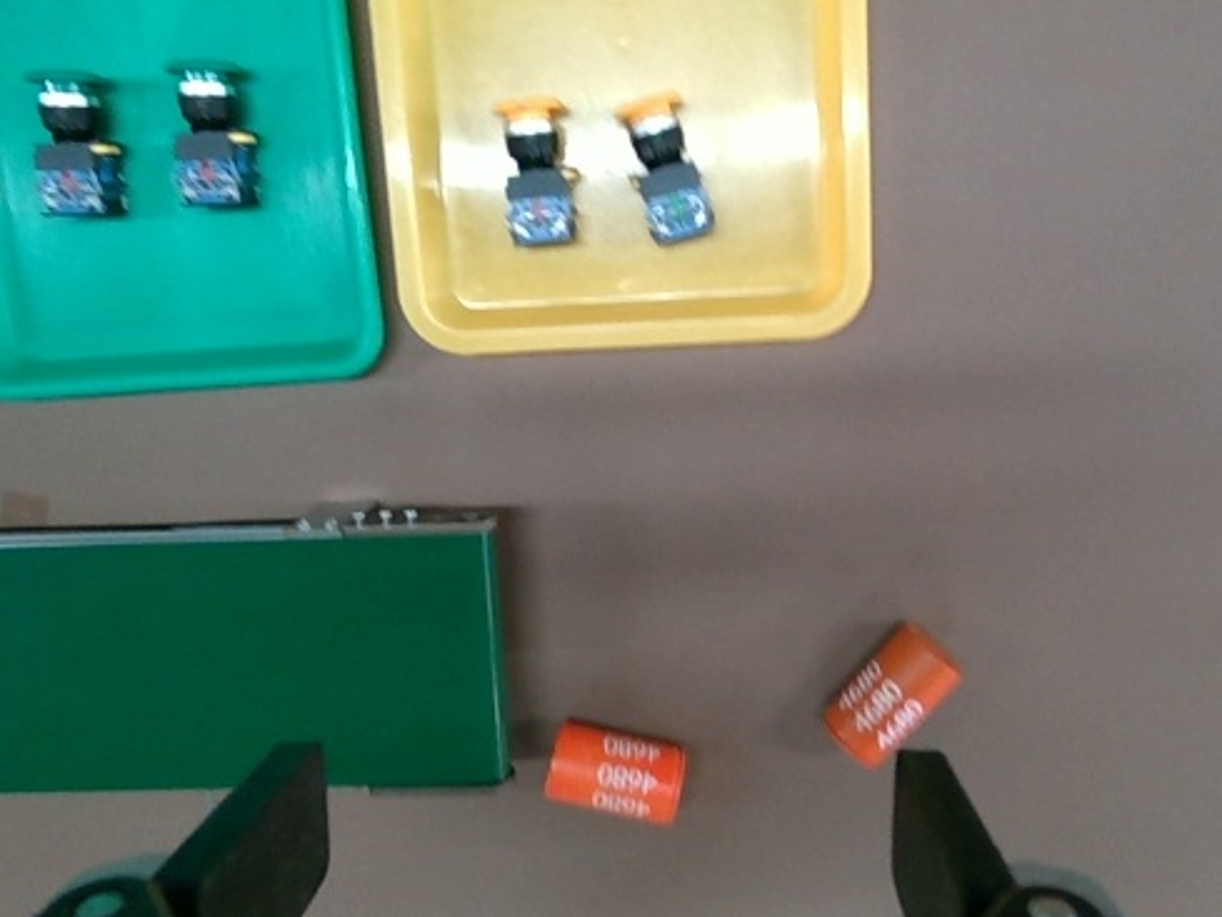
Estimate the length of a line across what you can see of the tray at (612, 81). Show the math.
Physical size: about 26.6 cm
Edge pixels: (377, 86), (865, 77)
Size in pixels = sqrt((865 - 377)^2 + (86 - 77)^2) = 488 px
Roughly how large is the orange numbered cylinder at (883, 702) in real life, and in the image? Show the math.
Physical size: about 8.5 cm
Edge pixels: (842, 747), (938, 645)
Size in pixels = sqrt((938 - 842)^2 + (747 - 645)^2) = 140 px
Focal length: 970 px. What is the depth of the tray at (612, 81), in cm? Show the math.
Depth = focal length * physical size / size in pixels = 970 * 26.6 / 488 = 52.9 cm
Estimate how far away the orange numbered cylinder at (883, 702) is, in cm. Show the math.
Depth = focal length * physical size / size in pixels = 970 * 8.5 / 140 = 58.9 cm
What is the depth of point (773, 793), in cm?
62.3
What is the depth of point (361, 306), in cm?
55.7
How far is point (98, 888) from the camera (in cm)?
11.0
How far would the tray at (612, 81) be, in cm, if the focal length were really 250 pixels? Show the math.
Depth = focal length * physical size / size in pixels = 250 * 26.6 / 488 = 13.6 cm
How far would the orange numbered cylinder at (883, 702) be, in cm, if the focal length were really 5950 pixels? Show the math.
Depth = focal length * physical size / size in pixels = 5950 * 8.5 / 140 = 361.2 cm
